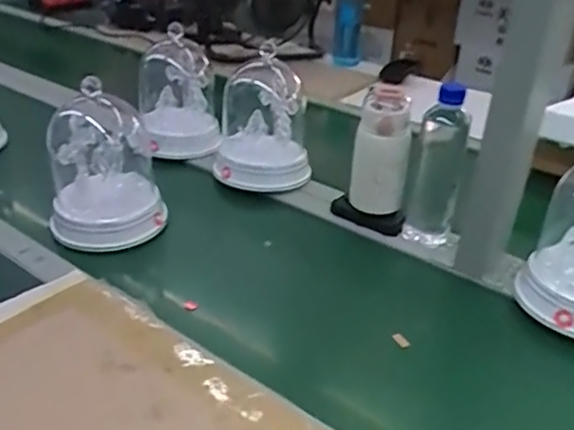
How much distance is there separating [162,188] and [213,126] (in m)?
0.204

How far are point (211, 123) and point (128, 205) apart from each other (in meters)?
0.310

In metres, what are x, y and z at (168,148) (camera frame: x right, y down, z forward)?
(-0.200, -0.112, 0.990)

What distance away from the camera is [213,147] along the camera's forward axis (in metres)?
1.043

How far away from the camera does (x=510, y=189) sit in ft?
2.222

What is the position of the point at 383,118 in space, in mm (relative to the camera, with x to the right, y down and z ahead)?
(120, -119, 729)

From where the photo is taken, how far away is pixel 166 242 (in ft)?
2.724

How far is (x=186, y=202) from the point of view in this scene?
89.2cm

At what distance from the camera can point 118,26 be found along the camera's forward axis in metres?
1.721

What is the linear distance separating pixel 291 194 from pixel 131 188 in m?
0.249

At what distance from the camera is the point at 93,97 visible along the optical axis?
0.725m

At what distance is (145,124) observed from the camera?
0.940 m

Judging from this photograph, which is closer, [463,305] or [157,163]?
[463,305]

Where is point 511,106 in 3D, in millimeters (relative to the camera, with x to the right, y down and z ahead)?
(238, -115, 627)

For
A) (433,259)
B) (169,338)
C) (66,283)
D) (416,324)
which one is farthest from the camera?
(416,324)

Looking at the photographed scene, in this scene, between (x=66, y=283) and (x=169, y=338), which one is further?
(x=66, y=283)

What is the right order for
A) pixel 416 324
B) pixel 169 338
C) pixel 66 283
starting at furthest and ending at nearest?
1. pixel 416 324
2. pixel 66 283
3. pixel 169 338

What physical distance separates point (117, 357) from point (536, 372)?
55.2cm

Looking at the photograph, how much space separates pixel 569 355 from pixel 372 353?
0.364 metres

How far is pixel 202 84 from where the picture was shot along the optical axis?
0.967m

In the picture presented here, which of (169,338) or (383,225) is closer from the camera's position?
(169,338)

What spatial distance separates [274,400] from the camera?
21.83 inches

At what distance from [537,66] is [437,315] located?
1.364 ft
